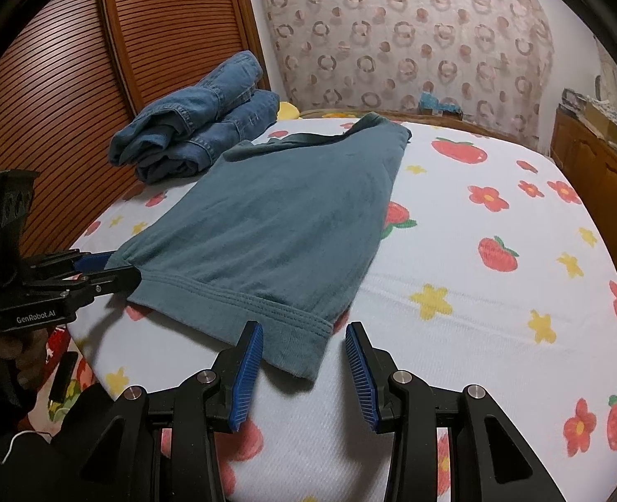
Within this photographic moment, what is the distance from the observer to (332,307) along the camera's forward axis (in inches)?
5.53

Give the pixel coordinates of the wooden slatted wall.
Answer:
[58, 85]

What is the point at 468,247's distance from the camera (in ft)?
0.556

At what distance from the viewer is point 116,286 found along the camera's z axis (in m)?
0.162

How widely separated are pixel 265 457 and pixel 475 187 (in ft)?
0.921

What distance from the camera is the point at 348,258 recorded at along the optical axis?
0.169 meters

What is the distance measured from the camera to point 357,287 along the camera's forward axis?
0.155 metres

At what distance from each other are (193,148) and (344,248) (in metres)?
0.280

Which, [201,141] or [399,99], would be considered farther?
[399,99]

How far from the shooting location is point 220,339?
141 millimetres

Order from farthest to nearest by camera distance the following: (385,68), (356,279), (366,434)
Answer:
(385,68)
(356,279)
(366,434)

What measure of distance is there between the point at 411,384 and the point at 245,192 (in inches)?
8.98

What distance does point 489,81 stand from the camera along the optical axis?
4.195ft

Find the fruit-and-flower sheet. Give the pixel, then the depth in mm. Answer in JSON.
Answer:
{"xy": [491, 271], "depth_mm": 150}

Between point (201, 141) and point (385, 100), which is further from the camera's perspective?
point (385, 100)

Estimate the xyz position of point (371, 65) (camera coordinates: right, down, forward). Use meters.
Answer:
(0.501, -1.467, 1.658)

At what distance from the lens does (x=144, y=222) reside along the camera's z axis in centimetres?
28.6

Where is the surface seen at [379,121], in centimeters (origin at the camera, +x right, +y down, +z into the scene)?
(10.3, -18.8, 33.8)

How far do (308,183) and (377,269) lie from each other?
0.114 meters
